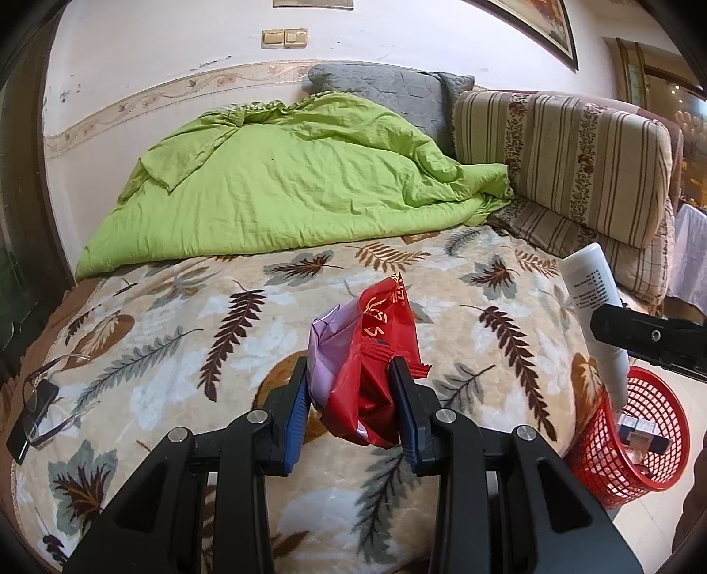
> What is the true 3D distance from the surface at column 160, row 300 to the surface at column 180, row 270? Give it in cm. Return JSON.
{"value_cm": 10.6}
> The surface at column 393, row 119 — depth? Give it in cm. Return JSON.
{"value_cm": 74.0}
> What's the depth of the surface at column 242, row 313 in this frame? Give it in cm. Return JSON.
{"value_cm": 38.9}
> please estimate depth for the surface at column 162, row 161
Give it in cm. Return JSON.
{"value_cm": 54.0}
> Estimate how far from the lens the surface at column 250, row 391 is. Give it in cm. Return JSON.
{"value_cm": 26.4}
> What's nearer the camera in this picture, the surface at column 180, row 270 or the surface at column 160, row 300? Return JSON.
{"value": "surface at column 160, row 300"}
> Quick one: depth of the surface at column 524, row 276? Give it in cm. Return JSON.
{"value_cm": 47.3}
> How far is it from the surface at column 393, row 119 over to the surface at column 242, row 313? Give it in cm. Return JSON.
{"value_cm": 75.1}
